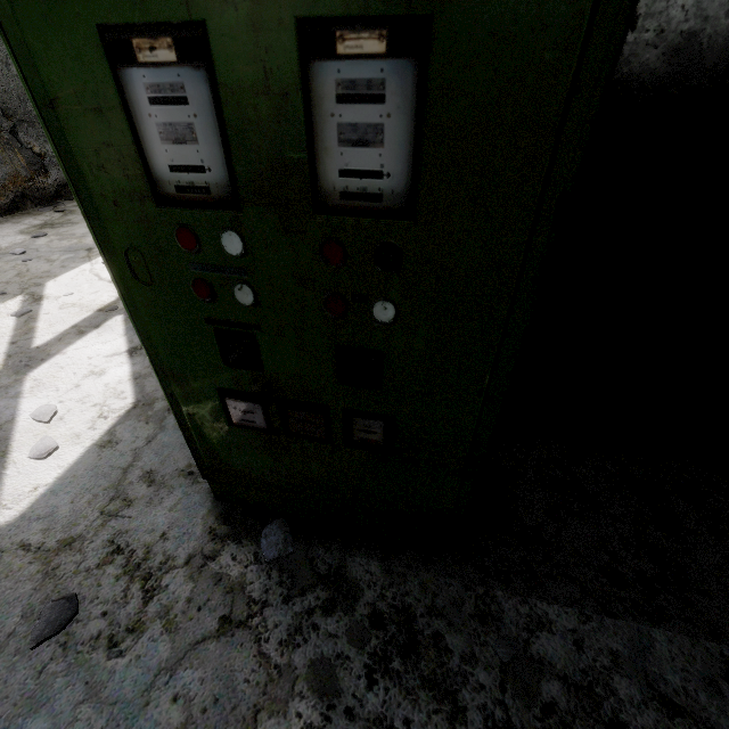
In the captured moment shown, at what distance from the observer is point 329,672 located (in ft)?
4.76

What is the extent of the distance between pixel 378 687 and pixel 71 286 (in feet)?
15.9

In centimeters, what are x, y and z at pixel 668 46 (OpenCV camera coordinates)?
(88, -92, 105)

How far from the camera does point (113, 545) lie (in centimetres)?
185

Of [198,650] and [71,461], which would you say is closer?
[198,650]

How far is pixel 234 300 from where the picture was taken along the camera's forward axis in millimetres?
1143

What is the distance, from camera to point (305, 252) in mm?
990

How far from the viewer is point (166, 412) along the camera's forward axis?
2.58 m

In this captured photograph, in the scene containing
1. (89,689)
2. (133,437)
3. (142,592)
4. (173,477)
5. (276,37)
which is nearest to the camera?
(276,37)

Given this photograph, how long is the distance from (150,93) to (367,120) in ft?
1.68

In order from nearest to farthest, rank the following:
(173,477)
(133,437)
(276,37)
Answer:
(276,37) < (173,477) < (133,437)

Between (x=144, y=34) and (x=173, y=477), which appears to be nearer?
(x=144, y=34)

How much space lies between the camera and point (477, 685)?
1421mm

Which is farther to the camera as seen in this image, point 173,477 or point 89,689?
point 173,477

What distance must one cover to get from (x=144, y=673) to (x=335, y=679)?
30.0 inches

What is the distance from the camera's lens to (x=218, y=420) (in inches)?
61.0

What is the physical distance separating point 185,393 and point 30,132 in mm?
8318

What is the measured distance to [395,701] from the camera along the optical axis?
138 cm

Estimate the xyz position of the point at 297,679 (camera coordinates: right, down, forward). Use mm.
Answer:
(-262, 1240, 1435)

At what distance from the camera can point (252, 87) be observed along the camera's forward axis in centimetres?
79

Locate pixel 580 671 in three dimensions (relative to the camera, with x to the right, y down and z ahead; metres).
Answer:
(0.86, 1.22, 1.45)

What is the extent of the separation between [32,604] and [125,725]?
73 centimetres

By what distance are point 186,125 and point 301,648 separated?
6.13 feet
